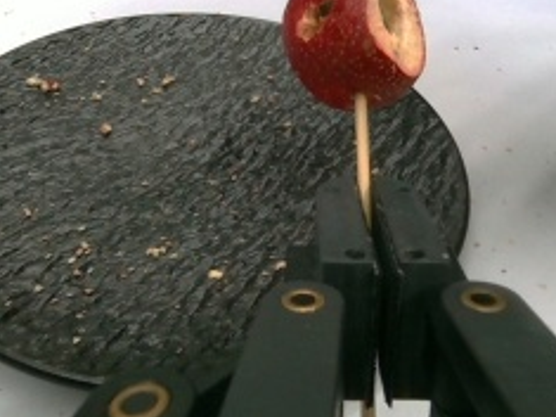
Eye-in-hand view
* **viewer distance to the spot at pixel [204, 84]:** 0.25 meters
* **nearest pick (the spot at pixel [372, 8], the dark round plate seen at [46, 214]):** the spot at pixel [372, 8]
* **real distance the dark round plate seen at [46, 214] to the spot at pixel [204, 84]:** 0.10 meters
